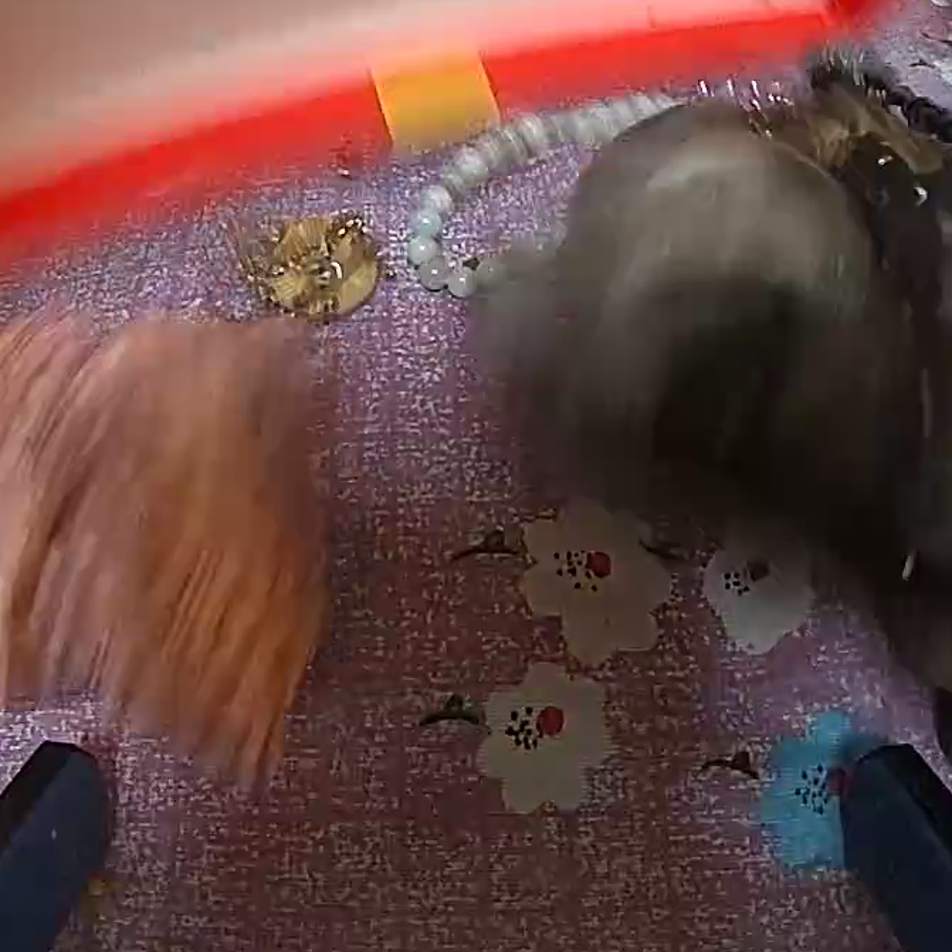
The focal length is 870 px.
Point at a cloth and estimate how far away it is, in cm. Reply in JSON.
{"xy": [433, 915], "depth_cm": 10.3}
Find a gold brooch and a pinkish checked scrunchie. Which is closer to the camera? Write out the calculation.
Gold brooch: pixel (312, 263), depth ≈ 16.6 cm
Pinkish checked scrunchie: pixel (21, 532), depth ≈ 9.4 cm
Comparison: 9.4 < 16.6
Answer: pinkish checked scrunchie
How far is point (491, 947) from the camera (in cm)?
10.0
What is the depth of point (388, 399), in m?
0.147
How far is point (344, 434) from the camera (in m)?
0.143
